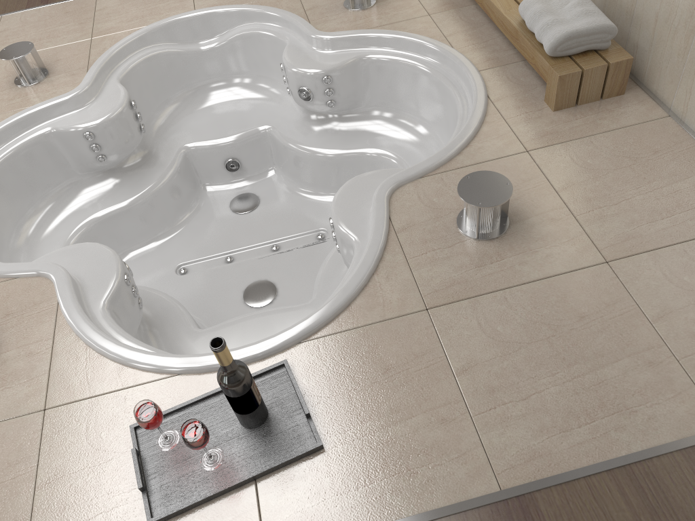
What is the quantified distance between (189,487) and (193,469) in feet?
0.14

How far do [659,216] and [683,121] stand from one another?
0.46 meters

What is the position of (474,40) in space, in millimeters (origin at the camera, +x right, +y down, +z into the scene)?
(512, -885, 2420)

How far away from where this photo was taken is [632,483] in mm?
1222

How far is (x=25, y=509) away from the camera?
4.39ft

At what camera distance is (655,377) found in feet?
4.49

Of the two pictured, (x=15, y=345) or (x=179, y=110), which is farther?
(x=179, y=110)

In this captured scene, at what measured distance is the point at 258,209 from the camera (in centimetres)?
286

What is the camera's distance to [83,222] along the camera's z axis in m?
2.58

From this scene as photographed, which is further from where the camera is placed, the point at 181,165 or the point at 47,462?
the point at 181,165

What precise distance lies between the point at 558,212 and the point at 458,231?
296mm

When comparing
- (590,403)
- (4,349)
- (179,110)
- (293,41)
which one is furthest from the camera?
(179,110)

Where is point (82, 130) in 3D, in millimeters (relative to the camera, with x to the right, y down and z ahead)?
(-1079, -529, 2451)

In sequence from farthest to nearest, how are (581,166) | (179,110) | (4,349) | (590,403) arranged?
(179,110), (581,166), (4,349), (590,403)

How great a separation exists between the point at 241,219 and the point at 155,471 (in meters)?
1.62

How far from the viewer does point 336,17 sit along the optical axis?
2.69 metres

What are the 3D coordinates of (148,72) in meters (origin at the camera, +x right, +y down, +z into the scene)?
(-0.93, -0.88, 2.83)

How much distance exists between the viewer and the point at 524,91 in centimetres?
215

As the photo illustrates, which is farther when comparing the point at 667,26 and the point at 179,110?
the point at 179,110

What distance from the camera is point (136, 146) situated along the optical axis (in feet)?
8.70

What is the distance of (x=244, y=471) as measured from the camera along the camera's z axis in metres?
1.33

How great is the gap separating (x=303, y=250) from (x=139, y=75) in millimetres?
1128

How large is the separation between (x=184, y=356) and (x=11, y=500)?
0.49 m
